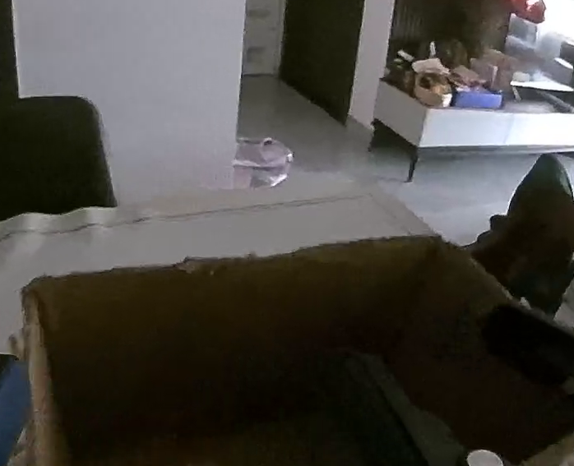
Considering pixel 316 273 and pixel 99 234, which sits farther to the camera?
pixel 99 234

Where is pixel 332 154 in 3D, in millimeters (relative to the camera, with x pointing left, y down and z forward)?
(-239, -400, 2568)

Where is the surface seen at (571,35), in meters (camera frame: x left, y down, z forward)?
(-1.973, -1.273, 2.829)

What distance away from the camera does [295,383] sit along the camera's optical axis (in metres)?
0.313

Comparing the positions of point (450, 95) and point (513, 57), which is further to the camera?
point (513, 57)

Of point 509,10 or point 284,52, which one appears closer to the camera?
point 509,10

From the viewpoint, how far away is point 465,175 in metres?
2.578

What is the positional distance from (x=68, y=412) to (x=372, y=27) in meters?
2.599

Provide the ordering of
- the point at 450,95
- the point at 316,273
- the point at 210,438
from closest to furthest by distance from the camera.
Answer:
the point at 316,273
the point at 210,438
the point at 450,95

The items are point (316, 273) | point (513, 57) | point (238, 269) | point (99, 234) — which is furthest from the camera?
point (513, 57)

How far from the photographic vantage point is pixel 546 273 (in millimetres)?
638

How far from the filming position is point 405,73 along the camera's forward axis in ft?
7.555

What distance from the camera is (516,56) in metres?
2.698

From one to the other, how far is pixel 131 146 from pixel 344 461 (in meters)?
1.184

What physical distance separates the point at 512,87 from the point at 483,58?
0.346m

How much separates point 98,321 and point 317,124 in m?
2.754

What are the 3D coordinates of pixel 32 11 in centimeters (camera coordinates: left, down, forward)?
(57.6, -53.1, 99.5)

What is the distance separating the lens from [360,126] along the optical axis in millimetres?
2762

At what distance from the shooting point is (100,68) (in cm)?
115.9

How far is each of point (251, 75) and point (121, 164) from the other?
92.19 inches

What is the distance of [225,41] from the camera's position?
1.278m

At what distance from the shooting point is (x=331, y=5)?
280.3 centimetres

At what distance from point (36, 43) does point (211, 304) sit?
108.5 centimetres
